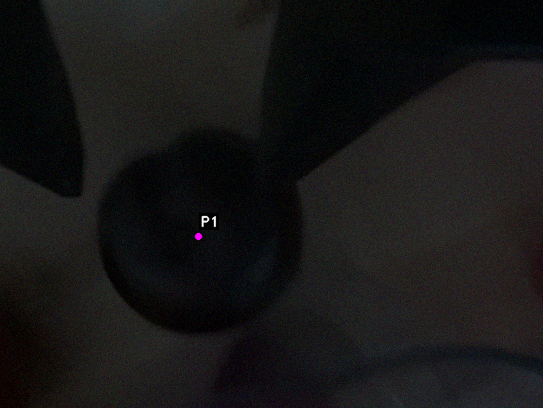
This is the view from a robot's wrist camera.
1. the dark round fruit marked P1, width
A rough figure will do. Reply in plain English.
Around 5 cm, I'd say.
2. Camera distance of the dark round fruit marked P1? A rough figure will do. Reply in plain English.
Somewhere near 13 cm.
